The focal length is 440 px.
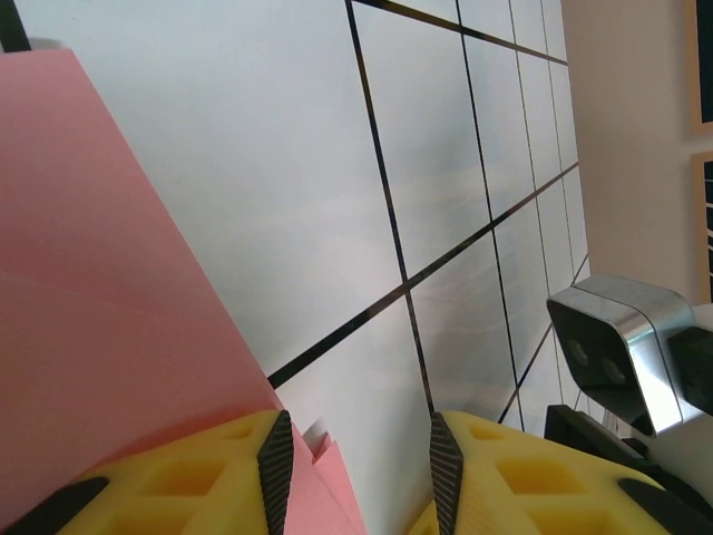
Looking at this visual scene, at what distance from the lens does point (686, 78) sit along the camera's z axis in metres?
0.452

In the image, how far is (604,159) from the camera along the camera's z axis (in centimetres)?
50.9

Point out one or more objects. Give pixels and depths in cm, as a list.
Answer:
- plane (100,312): 7.7 cm

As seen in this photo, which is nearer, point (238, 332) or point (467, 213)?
point (238, 332)

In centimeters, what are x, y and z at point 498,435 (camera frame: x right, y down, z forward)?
(2.6, 2.9, 7.8)

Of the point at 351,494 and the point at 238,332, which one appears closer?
the point at 238,332

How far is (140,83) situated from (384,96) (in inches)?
3.63

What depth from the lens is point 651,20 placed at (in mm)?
451

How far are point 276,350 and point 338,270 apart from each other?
0.032 m

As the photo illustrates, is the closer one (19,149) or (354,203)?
(19,149)

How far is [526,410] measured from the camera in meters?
0.274

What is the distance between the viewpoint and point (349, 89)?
13.9 centimetres

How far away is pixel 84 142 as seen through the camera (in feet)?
0.248

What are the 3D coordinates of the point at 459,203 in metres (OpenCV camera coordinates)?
(0.049, -0.031, 0.205)

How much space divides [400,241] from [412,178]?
27 millimetres

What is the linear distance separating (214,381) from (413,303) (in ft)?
0.293

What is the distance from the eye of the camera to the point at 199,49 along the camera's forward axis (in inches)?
3.75

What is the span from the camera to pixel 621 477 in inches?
2.52
